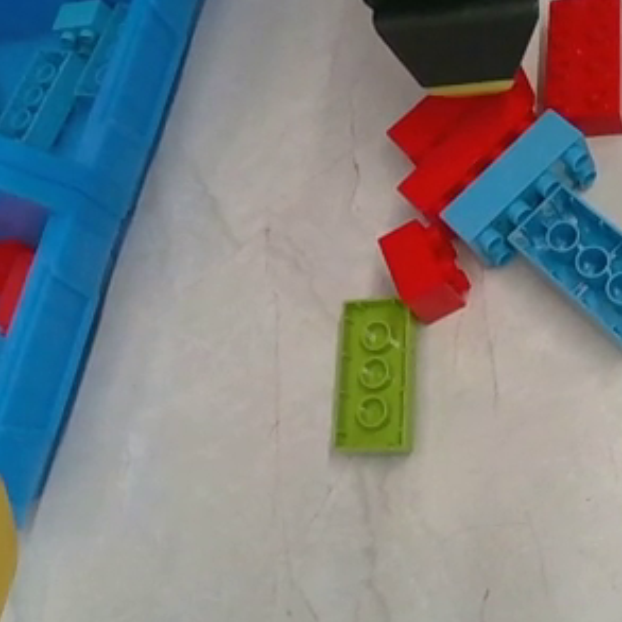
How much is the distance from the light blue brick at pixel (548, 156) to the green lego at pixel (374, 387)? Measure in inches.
It's about 4.6 inches.
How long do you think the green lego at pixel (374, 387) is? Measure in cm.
6.4 centimeters.
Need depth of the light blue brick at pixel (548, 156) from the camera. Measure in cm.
Its depth is about 33.2 centimeters.
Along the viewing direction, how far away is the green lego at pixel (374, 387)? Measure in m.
0.340 meters.
